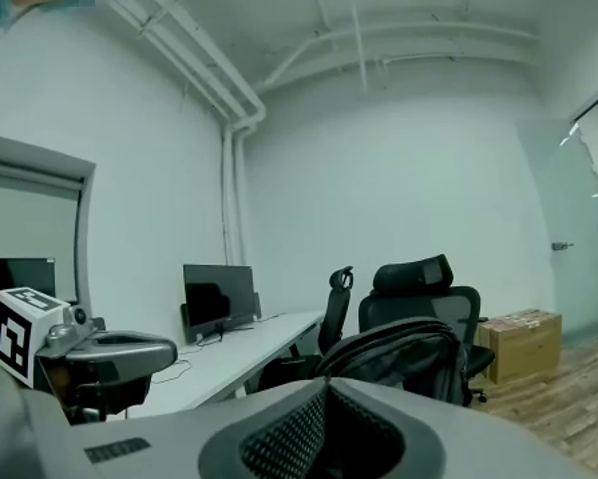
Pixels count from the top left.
Query: Depth to pixel column 321, row 232, please. Round it.
Result: About 2.0 m.
Query: Could you estimate how far pixel column 341, row 192 is from the camera? Round it.
Result: 2.0 m or so.
Query: How far away from the viewer does pixel column 284, row 214 sit? Round it.
Result: About 2.1 m.
Query: Can you tell me which is farther away, pixel column 479, row 364 or pixel column 460, row 332?
Result: Probably pixel column 479, row 364.
Query: Please estimate how far pixel column 460, row 332 lies from pixel column 201, row 113. Round it.
Result: About 2.6 m.
